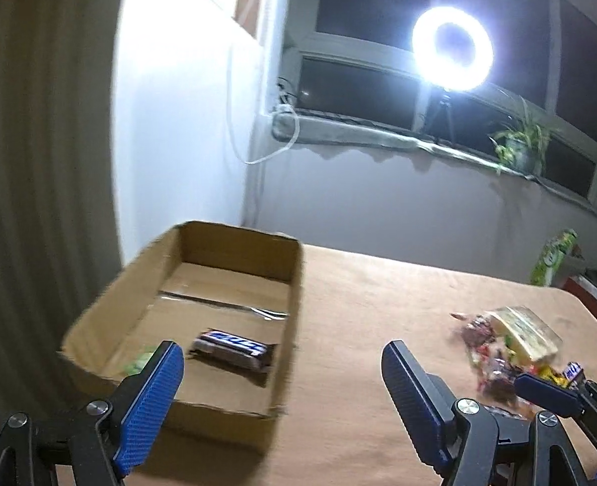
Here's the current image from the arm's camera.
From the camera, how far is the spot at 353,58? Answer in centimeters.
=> It's 135.5 cm away.
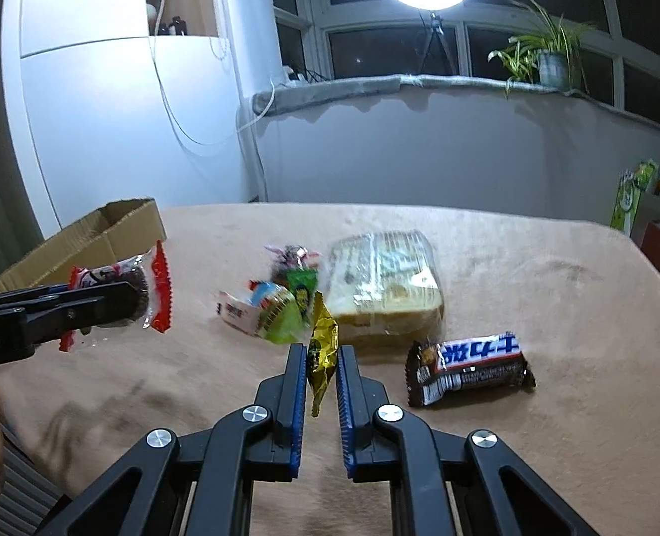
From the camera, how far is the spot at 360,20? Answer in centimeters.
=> It's 113.0 cm away.
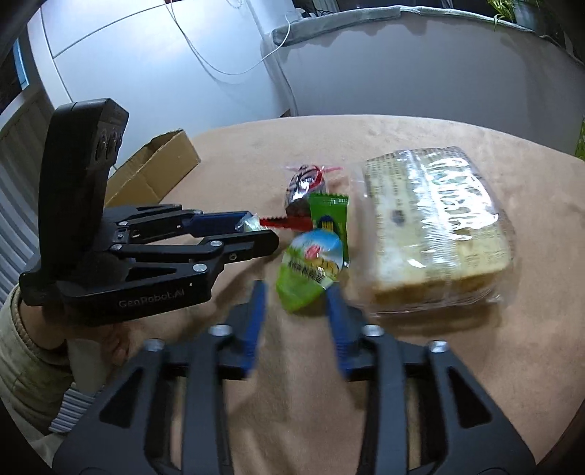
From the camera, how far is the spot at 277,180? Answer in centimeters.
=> It's 22.4 cm away.
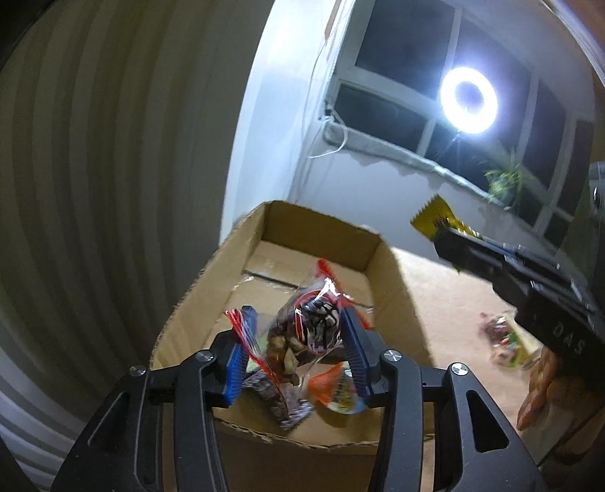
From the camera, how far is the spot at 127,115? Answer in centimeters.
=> It's 13.3 cm away.
